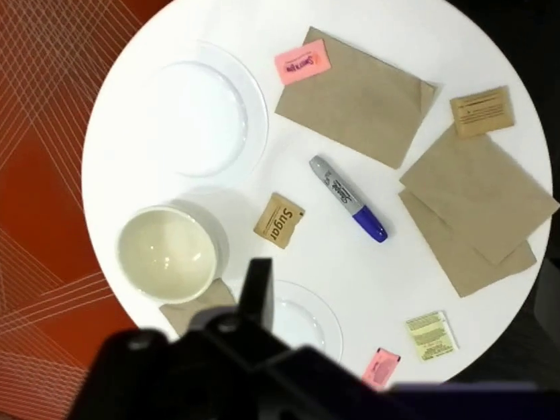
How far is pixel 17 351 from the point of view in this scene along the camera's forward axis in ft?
3.972

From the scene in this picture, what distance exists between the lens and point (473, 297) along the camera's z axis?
638 millimetres

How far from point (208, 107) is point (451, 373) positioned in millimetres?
492

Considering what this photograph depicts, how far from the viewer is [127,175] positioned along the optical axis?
2.175 feet

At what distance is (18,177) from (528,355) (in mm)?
1446

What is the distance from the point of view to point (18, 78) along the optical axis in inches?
39.75

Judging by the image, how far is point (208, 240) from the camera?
0.594m

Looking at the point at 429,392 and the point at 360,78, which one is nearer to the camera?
the point at 429,392

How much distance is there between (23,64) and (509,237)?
93.5 centimetres

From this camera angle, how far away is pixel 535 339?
4.670ft

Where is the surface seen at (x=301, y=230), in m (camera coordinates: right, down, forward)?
(0.029, 0.027, 0.644)

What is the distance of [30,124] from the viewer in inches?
40.74

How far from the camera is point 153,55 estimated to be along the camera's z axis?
2.002ft

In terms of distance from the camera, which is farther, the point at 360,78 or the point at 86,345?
the point at 86,345

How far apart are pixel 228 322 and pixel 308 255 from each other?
21.25 inches

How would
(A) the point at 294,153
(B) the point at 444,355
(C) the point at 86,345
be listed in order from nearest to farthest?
1. (A) the point at 294,153
2. (B) the point at 444,355
3. (C) the point at 86,345

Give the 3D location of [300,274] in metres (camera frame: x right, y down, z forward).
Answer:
(0.029, 0.088, 0.663)
